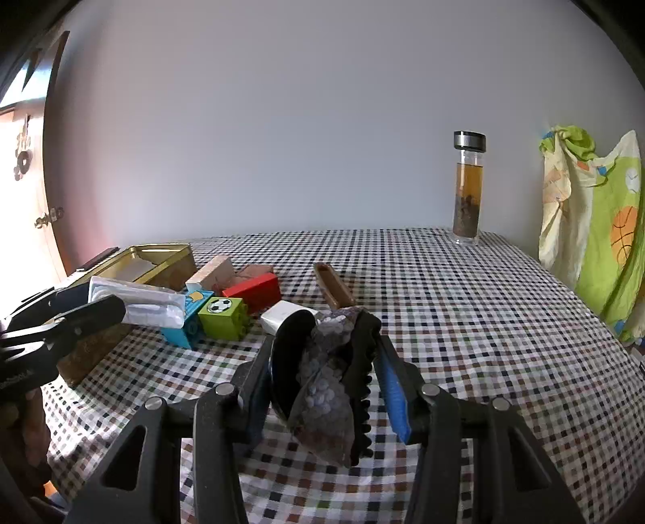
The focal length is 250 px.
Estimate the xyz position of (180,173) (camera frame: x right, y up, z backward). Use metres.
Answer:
(-0.354, 0.256, -0.494)

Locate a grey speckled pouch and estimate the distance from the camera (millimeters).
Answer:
(323, 387), 84 millimeters

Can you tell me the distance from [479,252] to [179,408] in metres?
0.46

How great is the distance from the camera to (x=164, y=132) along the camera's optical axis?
44.3cm

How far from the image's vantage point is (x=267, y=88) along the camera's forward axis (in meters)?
0.39

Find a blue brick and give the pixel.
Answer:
[188,327]

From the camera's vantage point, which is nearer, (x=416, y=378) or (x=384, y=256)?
(x=416, y=378)

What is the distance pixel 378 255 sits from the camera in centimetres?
38.7

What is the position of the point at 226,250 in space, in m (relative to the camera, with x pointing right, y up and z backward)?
(-0.191, 0.053, -0.456)

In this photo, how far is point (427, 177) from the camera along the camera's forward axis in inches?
17.76

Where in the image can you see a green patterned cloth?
(597, 226)

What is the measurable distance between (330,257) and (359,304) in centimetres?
13.7

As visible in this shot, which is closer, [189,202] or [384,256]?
[384,256]

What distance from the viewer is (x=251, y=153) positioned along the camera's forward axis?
18.31 inches

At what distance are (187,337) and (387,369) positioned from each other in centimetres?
19.3

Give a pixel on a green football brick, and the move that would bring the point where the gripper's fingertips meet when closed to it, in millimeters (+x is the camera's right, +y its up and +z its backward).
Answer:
(224, 317), offset (-92, 1, -81)

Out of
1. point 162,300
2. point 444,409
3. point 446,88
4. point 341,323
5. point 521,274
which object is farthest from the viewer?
point 446,88

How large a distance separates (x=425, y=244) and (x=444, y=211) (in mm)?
128

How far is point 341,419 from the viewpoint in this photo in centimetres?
7.7

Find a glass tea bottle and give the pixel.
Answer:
[468,190]

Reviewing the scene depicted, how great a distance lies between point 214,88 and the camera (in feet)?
1.28

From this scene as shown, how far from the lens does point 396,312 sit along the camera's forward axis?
0.821ft
